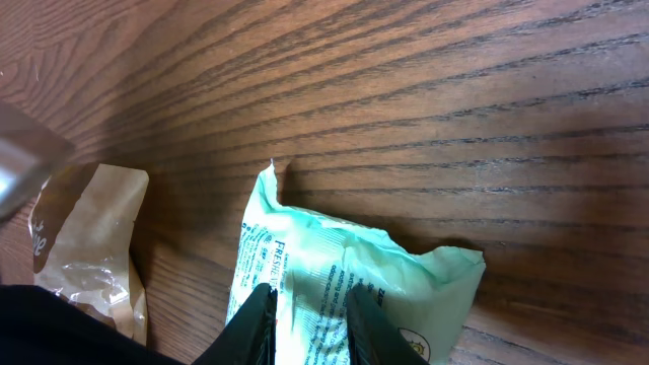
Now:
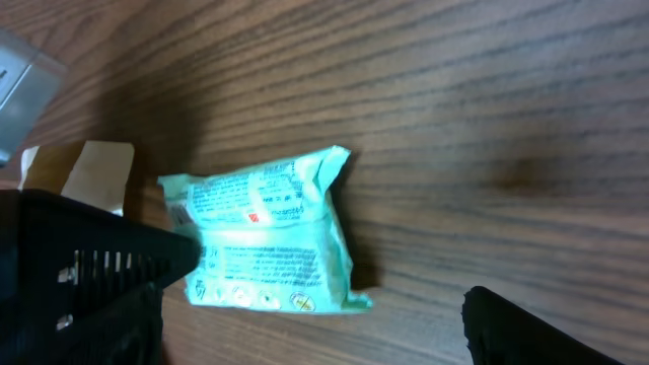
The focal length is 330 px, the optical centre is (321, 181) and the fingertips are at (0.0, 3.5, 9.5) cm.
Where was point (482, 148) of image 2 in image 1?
out of view
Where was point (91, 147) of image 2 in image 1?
[103, 172]
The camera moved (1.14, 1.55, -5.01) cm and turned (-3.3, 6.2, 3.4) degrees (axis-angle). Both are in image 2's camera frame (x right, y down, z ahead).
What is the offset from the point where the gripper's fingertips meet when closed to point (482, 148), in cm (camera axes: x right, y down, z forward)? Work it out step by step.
Same point in image 1: out of view, so can't triangulate
Depth by eye ≈ 12.8 cm
Right of the camera = (x - centre x) × depth / focal length = (482 - 321) × 12.8 / 330 = 6.2 cm
Down from the camera = (y - centre y) × depth / focal length = (148 - 181) × 12.8 / 330 = -1.3 cm
From the fingertips = (right, down, depth) - fingertips = (6.2, -1.3, 12.8) - (0.0, 3.5, 9.5) = (6.2, -4.8, 3.3) cm
Between the fingers? no
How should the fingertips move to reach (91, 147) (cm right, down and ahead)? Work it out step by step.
Same point in image 1: (103, 172)
Lens distortion: small
Corrected for the turn = (103, 172) rotated by (3.3, -6.2, -3.4) degrees = (46, 167)
Disparity in x = 46 - 91 = -45 px
Pixels from centre = 46 - 321 = -275 px
Depth = (focal length × move right - pixels from centre × move ahead) / disparity = (330 × 1.14 - (-275) × (-5.01)) / (-45) = (376.2 - 1377.75) / (-45) = -1001.55 / (-45) = 22.3 cm
Right of the camera ≈ -15.8 cm
Down from the camera ≈ -2.3 cm
From the fingertips = (right, down, depth) - fingertips = (-15.8, -2.3, 22.3) - (0.0, 3.5, 9.5) = (-15.8, -5.8, 12.8) cm
Between the fingers? no
